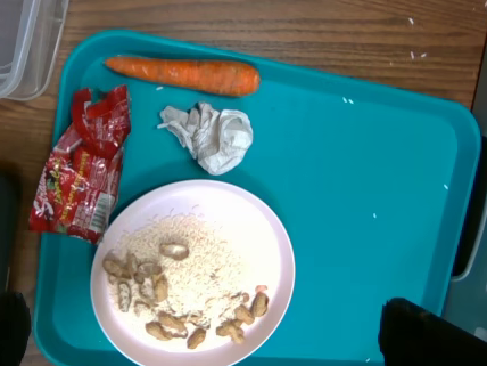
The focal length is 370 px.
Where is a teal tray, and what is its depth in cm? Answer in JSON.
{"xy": [357, 167], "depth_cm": 36.9}
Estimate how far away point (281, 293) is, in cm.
36.3
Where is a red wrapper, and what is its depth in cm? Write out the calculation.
Location: (76, 195)
Edge pixels: (67, 234), (100, 102)
Apparent span = √((100 - 67)² + (234 - 102)²) = 136 px
Real span ≈ 11.0 cm
Distance from the camera = focal length × real span / apparent span = 370 × 11.0 / 136 = 29.9 cm
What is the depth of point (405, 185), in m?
0.38
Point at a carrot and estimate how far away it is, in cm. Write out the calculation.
Location: (229, 78)
Edge pixels: (124, 74), (259, 79)
Apparent span = √((259 - 124)² + (79 - 74)²) = 135 px
Real span ≈ 11.2 cm
Distance from the camera = focal length × real span / apparent span = 370 × 11.2 / 135 = 30.7 cm
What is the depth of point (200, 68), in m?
0.30
